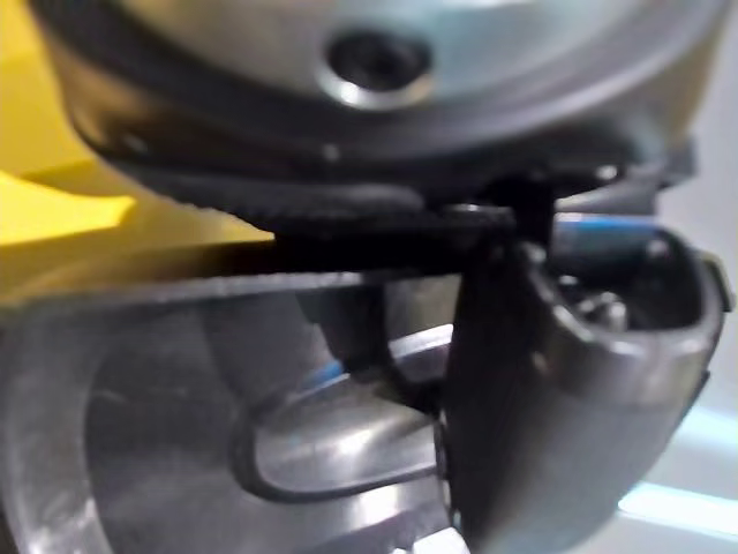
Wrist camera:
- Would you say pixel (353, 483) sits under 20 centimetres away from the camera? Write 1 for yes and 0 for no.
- 1
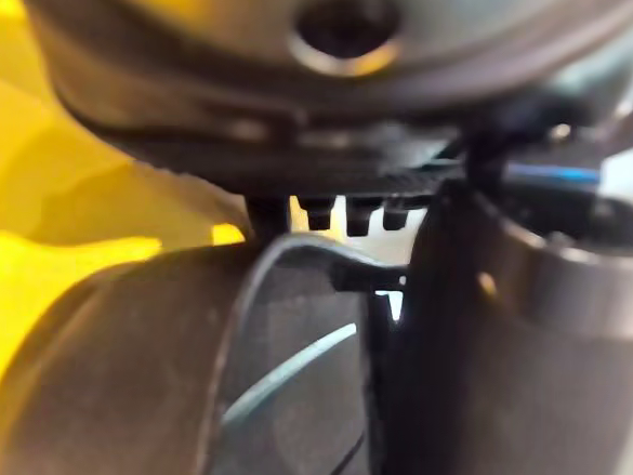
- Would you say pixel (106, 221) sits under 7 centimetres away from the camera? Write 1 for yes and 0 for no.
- 0
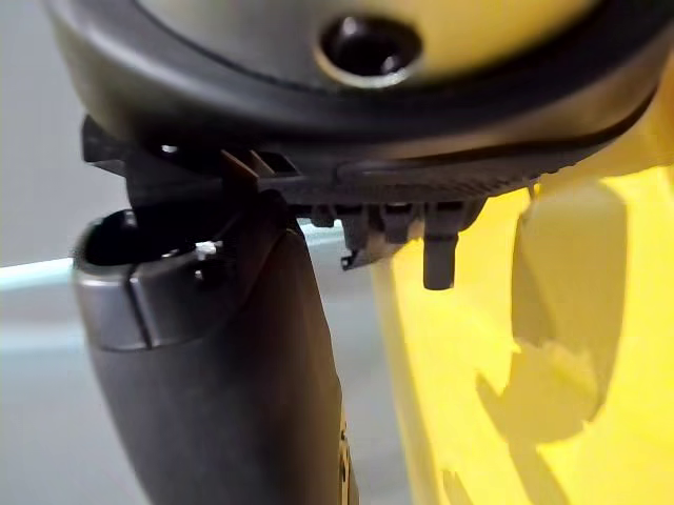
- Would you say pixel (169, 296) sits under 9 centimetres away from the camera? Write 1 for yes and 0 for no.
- 1
